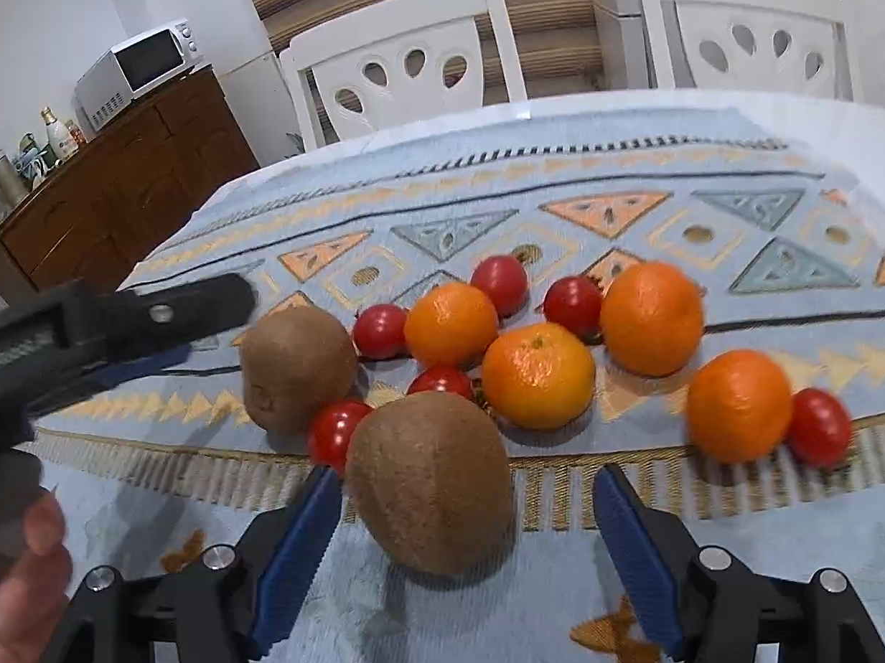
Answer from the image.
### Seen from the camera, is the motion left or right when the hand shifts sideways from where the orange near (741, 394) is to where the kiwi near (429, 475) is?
left

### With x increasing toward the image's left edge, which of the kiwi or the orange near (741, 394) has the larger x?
the kiwi

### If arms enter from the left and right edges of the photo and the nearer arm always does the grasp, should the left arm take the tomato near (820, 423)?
no

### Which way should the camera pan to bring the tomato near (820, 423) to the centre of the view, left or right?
right

